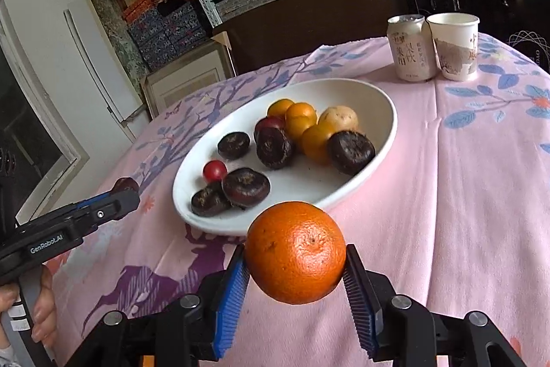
Ignore everything else; how wide is the orange at 294,245, in inches? Tell me briefly.
I'd estimate 1.6 inches.
dist the orange at 294,245 to the can at 409,34, in inches? Tell me briefly.
Looks like 12.6 inches.
Where along the depth axis is the orange at 294,245, counting from the camera, in inches? Tell me briefly.
Roughly 4.0 inches.
